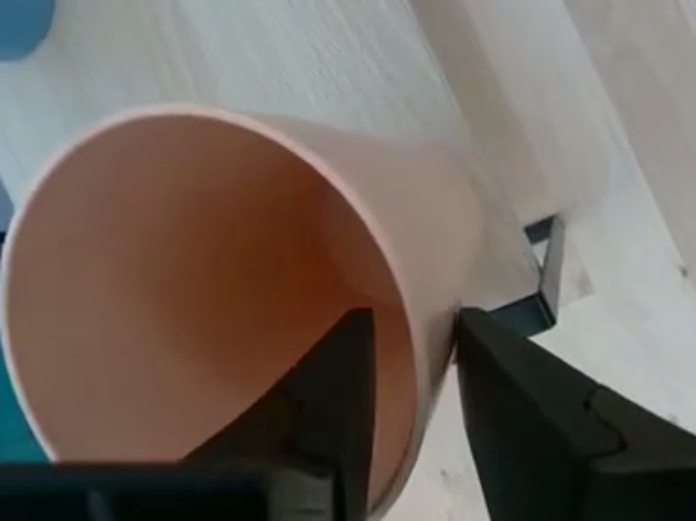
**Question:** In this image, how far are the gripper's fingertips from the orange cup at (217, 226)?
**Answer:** About 63 mm straight-line.

